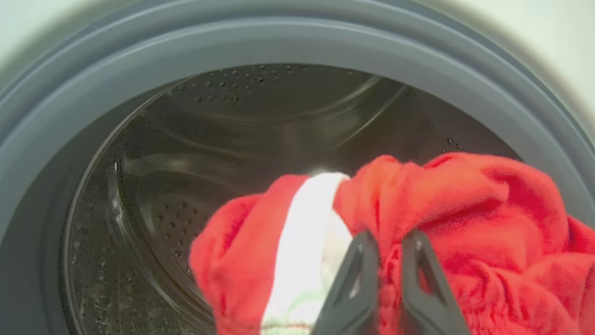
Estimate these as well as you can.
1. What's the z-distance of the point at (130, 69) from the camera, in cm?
16.5 cm
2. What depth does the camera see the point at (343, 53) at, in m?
0.157 m
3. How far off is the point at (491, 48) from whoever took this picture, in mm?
154 mm
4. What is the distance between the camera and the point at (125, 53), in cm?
16.4 cm
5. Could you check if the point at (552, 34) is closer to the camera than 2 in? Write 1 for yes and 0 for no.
0
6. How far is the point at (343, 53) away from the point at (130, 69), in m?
0.077 m
